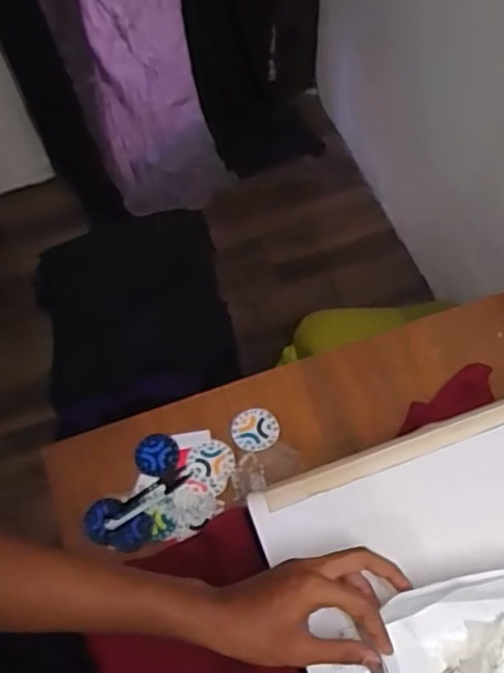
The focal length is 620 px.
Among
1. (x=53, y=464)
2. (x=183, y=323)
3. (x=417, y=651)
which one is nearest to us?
(x=417, y=651)

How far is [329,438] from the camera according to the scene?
0.79m

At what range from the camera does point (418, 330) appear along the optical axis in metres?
0.84

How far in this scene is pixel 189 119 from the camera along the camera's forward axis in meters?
2.15

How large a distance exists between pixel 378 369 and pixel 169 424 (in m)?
0.28

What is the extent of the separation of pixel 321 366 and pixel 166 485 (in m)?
0.25

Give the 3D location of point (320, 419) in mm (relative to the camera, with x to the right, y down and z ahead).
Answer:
(89, 115, 799)

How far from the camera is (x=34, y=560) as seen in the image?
0.42 meters

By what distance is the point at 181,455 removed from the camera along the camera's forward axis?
0.78 meters

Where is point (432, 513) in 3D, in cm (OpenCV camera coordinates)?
(17.0, 17.1, 56.3)

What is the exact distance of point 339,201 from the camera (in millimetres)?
2100

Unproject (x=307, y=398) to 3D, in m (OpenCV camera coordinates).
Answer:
(0.073, 0.088, 0.806)

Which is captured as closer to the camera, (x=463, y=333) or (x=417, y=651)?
(x=417, y=651)

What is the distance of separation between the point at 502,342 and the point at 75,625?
64.8 cm

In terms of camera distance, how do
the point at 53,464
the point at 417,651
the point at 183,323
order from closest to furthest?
the point at 417,651 → the point at 53,464 → the point at 183,323

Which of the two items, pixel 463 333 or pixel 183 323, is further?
pixel 183 323

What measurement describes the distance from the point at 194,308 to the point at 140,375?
18.3cm

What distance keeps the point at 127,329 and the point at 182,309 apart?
0.11m

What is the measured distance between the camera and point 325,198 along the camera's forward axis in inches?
83.31

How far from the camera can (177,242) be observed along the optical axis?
1175 millimetres

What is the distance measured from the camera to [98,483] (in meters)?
0.79

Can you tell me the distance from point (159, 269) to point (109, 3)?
97.7 centimetres
